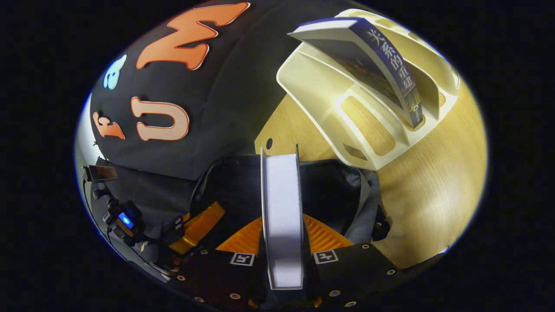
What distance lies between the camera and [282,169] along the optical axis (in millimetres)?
138

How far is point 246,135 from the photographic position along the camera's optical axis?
69.8 cm

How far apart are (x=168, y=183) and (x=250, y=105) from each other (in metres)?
0.752

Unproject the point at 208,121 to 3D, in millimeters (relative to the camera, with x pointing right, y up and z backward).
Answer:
(-308, 189, -534)

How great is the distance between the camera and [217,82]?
38.7 cm

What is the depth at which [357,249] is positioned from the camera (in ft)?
0.206

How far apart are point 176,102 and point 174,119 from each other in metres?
0.098

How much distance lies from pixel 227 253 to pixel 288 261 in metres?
0.070

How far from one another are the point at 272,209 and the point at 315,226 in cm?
4.6

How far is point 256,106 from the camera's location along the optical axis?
1.805 ft

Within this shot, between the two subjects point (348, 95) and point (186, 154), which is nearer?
point (348, 95)

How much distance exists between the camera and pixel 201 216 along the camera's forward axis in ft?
0.499

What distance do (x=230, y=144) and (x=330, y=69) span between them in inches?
25.04

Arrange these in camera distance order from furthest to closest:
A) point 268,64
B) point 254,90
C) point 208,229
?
point 254,90, point 268,64, point 208,229

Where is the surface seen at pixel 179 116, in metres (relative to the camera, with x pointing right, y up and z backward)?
(-0.415, 0.204, -0.446)

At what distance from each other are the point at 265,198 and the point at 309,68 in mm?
278

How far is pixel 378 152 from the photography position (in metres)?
0.217

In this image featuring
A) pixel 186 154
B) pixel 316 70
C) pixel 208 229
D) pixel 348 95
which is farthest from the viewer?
pixel 186 154

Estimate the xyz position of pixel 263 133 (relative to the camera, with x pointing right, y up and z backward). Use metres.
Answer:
(-0.077, 0.147, -0.674)

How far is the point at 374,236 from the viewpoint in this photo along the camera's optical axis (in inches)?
6.81

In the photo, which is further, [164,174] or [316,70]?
[164,174]

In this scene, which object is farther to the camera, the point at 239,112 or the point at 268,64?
the point at 239,112

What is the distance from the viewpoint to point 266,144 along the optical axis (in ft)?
2.057
